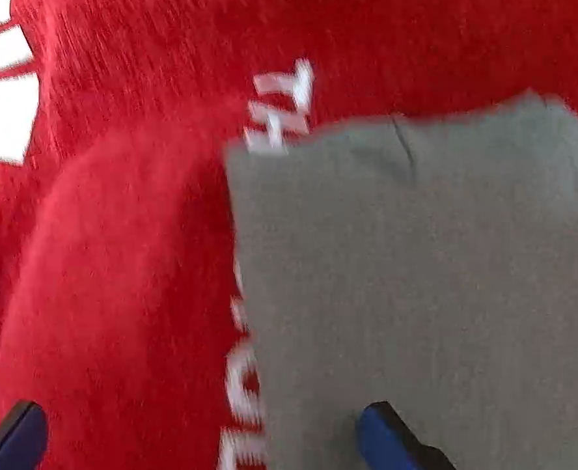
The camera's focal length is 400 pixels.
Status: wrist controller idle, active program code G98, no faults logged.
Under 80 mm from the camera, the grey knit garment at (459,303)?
No
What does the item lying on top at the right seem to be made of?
Soft woven or knit fabric
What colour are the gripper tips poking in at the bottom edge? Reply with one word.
Blue
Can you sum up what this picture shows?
A blurry close-up shows a grey piece of fabric lying over a red cloth with white lettering, with two gripper tips at the bottom edge.
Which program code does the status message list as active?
The active program code is G98.
